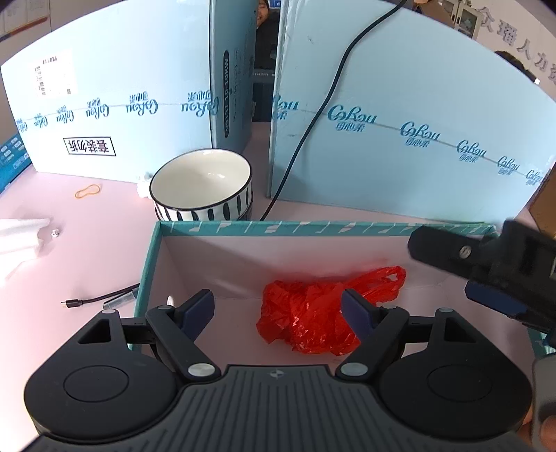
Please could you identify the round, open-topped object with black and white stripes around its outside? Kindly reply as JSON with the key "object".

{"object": "striped bowl or cup"}

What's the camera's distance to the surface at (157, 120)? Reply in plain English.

273 millimetres from the camera.

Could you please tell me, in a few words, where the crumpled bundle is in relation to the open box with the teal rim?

Inside the open box

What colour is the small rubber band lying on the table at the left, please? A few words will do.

Orange

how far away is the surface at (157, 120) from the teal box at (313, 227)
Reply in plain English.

Roughly 237 millimetres.

